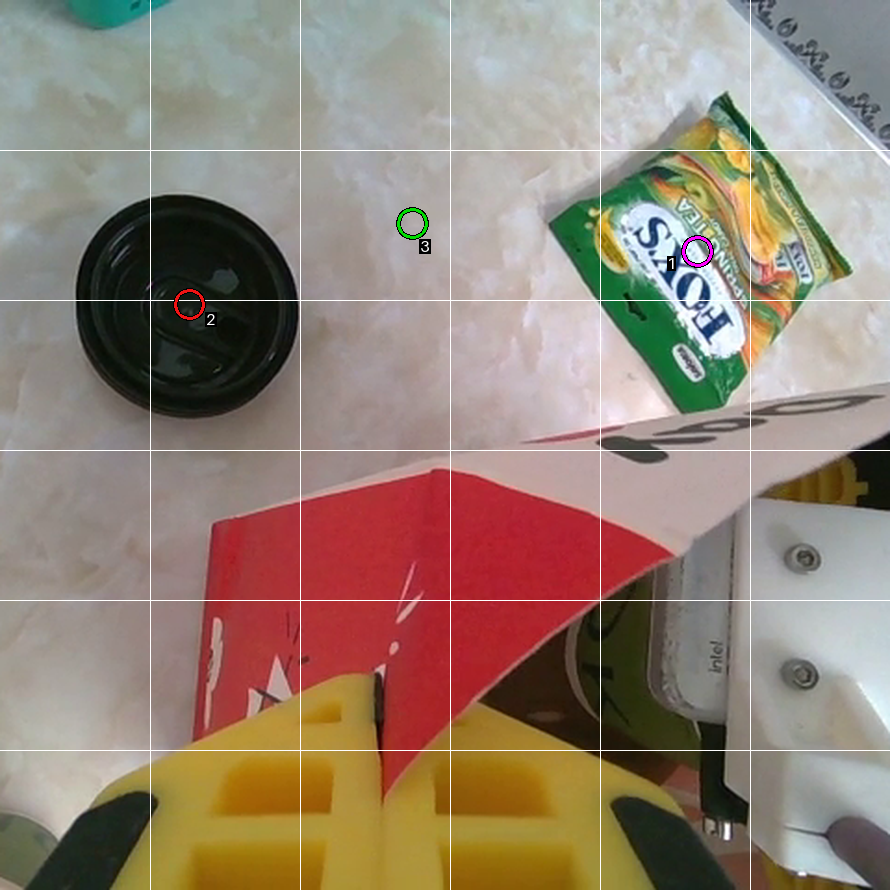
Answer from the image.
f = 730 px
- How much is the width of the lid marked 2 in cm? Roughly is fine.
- 9 centimeters
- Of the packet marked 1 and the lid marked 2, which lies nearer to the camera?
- the lid
